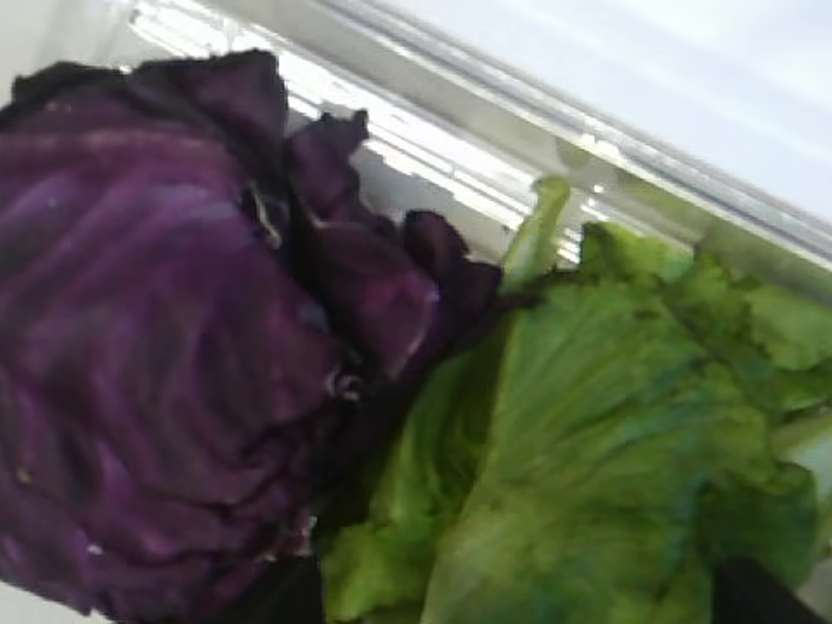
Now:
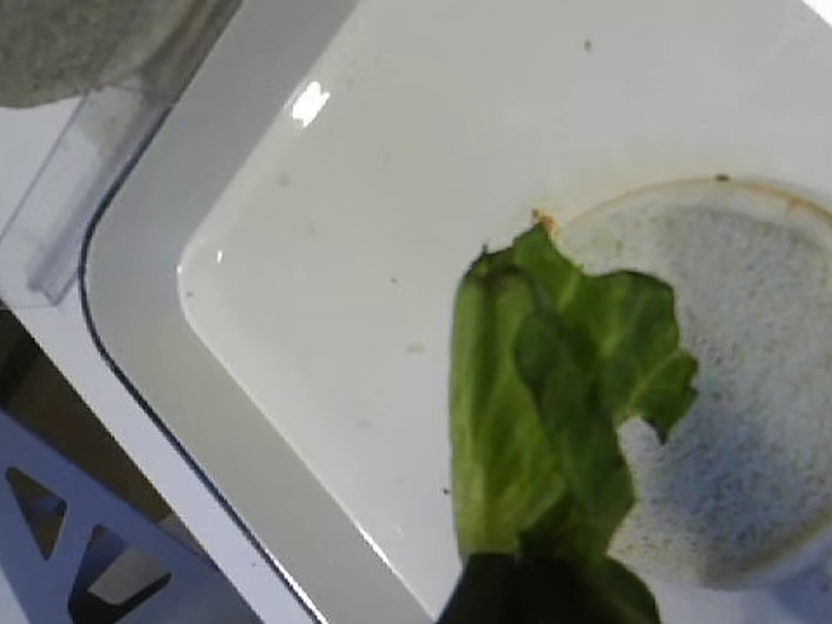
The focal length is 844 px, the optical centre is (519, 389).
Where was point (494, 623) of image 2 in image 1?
on the gripper
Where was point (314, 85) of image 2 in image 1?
out of view
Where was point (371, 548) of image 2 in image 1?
out of view
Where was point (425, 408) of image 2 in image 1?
out of view
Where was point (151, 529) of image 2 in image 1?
out of view
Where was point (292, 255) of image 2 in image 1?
out of view
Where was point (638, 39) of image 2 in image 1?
out of view
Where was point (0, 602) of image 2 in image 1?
out of view
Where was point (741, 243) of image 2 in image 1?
out of view
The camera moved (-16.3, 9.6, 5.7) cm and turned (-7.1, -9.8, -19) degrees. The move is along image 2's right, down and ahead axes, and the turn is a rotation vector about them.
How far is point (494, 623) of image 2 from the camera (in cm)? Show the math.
Match in image 1: it moves with the camera, so can't triangulate
Depth ≈ 9.6 cm
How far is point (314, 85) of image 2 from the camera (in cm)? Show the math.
Match in image 1: out of view, so can't triangulate
Depth ≈ 21.7 cm
